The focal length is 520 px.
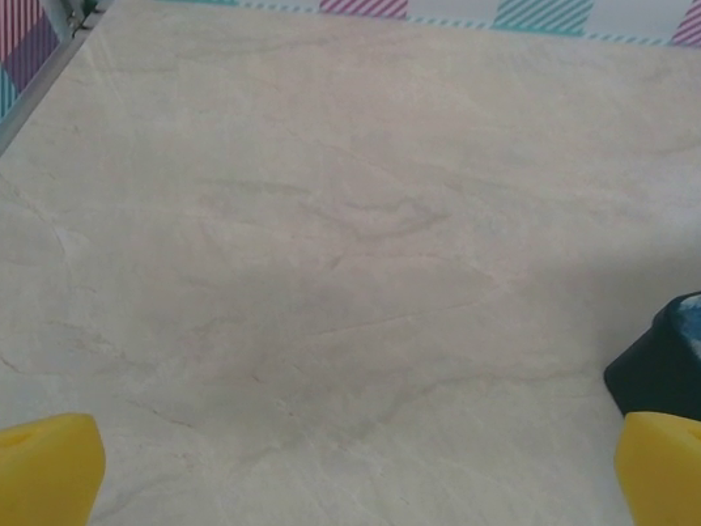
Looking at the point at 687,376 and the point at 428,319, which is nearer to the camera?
the point at 687,376

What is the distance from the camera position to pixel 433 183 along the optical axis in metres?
0.367

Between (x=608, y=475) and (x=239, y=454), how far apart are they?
0.188 meters

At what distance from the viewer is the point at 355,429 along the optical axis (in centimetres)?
27.0

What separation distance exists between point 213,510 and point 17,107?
1.294ft

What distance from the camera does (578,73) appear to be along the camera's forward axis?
0.444 meters

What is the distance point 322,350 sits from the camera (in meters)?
0.294

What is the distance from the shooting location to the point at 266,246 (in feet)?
1.093

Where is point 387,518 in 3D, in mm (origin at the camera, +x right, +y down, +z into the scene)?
(18, 122, 247)

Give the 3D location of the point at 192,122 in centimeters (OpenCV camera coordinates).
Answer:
(-12.3, -11.0, 39.8)

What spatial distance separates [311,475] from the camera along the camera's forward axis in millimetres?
257

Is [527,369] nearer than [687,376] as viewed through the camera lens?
No

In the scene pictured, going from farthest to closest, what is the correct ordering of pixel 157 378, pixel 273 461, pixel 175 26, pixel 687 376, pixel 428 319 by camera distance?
pixel 175 26 → pixel 428 319 → pixel 157 378 → pixel 273 461 → pixel 687 376

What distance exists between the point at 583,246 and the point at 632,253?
0.105ft

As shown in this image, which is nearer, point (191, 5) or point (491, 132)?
point (491, 132)

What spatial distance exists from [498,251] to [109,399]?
24.7 centimetres

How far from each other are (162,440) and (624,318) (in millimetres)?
272

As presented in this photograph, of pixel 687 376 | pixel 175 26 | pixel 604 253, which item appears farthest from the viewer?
pixel 175 26

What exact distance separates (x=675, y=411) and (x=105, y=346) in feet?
0.968

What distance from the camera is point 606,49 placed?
1.531 ft

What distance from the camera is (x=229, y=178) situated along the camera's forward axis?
0.366m

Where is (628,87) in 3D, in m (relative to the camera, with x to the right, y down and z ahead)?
(0.242, -0.153, 0.436)

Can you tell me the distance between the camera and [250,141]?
0.387 metres
